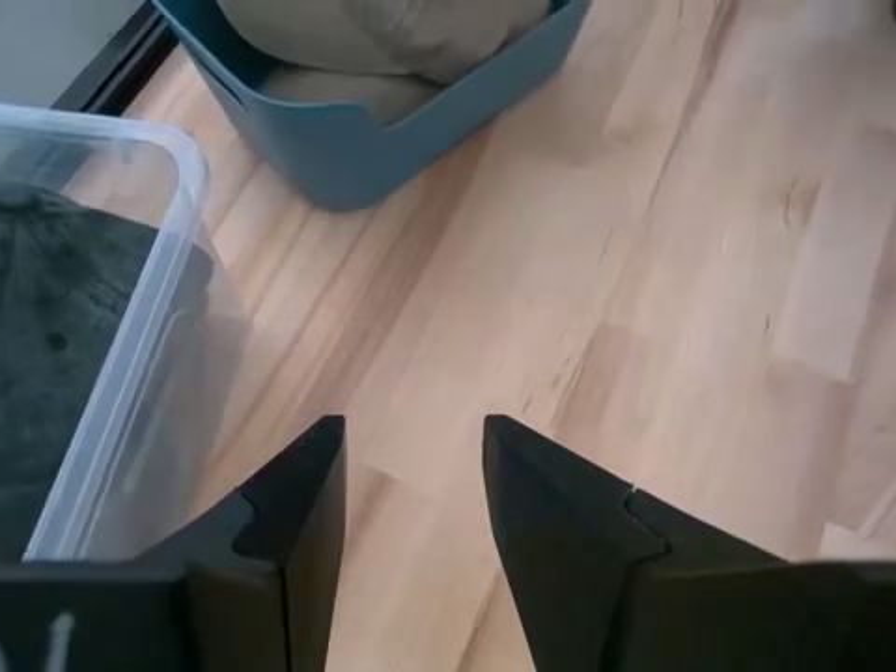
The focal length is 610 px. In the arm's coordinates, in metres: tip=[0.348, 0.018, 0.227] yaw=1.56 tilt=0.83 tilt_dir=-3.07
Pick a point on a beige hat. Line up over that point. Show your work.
Beige hat: pixel (426, 38)
Spot straight below the gripper: (422, 581)
Offset right in the image ≈ 0.014 m
Offset up in the image ≈ 0.265 m
Image right, in the arm's axes = (cos(yaw), sin(yaw)) = (cos(1.56), sin(1.56)) = (0.011, 1.000)
Image up, in the arm's axes = (-sin(yaw), cos(yaw)) = (-1.000, 0.011)
Move = offset right × image right + offset up × image up = 0.014 × (0.011, 1.000) + 0.265 × (-1.000, 0.011) = (-0.265, 0.017) m
Target = tip + move = (0.348, 0.018) + (-0.265, 0.017) = (0.083, 0.035) m
Distance to move = √((-0.265)² + 0.017²) = 0.266 m
Already lined up (within 0.02 m)? 0.266 ≥ 0.02, so no
